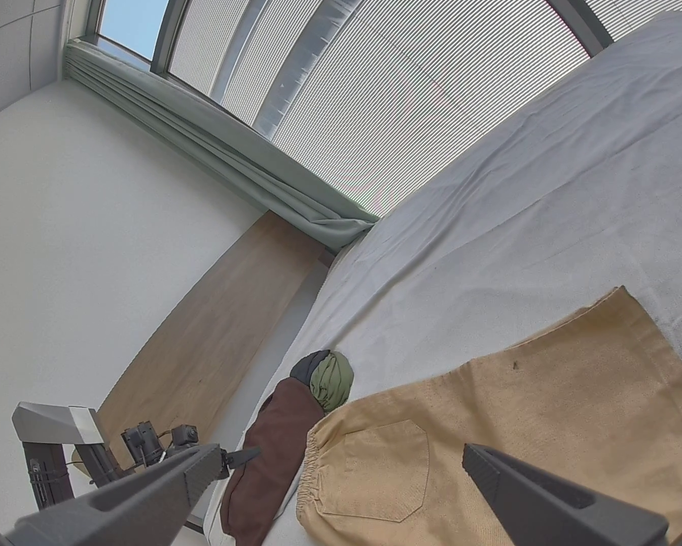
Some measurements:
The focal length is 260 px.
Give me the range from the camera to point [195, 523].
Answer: 22.2 in.
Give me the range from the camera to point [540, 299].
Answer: 10.6 in.
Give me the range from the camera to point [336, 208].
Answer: 53.0 in.
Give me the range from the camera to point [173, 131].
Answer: 48.5 in.
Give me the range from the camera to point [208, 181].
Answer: 53.9 in.
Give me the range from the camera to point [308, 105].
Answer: 44.5 in.
